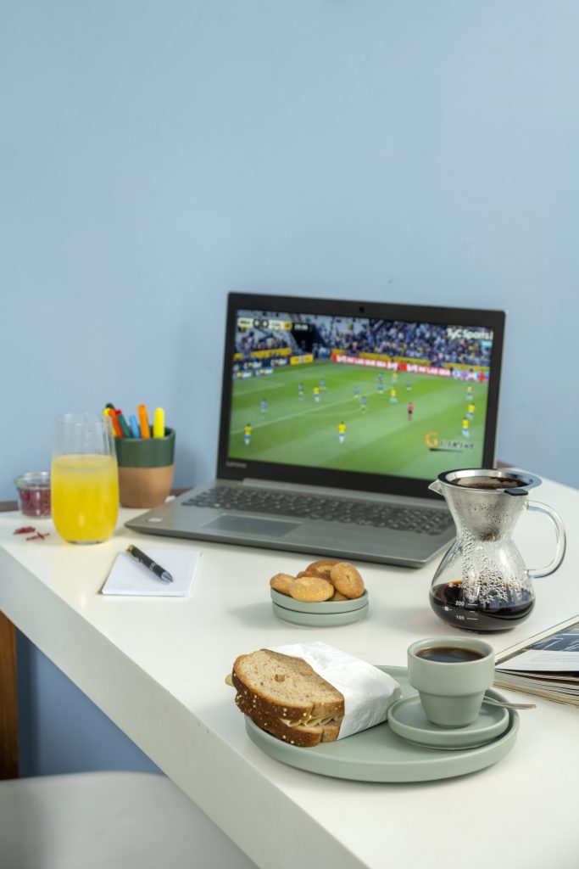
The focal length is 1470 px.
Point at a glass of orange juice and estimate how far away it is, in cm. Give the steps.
Pixel: (84, 478)
Edges: (82, 413), (86, 542)
Size in pixels = √((86 - 82)² + (542 - 413)²) = 129 px
Actual size ≈ 15.2 cm
Distance = focal length × actual size / size in pixels = 1470 × 15.2 / 129 = 173.2 cm
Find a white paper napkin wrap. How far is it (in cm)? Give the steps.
Pixel: (350, 684)
Edges: (270, 646), (386, 714)
Size in pixels = √((386 - 270)² + (714 - 646)²) = 134 px
Actual size ≈ 11.6 cm
Distance = focal length × actual size / size in pixels = 1470 × 11.6 / 134 = 127.3 cm
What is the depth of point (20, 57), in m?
1.950
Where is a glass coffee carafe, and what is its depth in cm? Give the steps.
Pixel: (487, 550)
Edges: (481, 630), (495, 470)
Size in pixels = √((495 - 481)² + (630 - 470)²) = 161 px
Actual size ≈ 15.9 cm
Distance = focal length × actual size / size in pixels = 1470 × 15.9 / 161 = 145.2 cm
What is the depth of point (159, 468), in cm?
192.0
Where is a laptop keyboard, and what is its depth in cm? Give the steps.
Pixel: (322, 509)
Edges: (181, 501), (449, 522)
Size in pixels = √((449 - 181)² + (522 - 501)²) = 269 px
Actual size ≈ 34.2 cm
Distance = focal length × actual size / size in pixels = 1470 × 34.2 / 269 = 186.9 cm
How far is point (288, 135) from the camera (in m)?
2.163
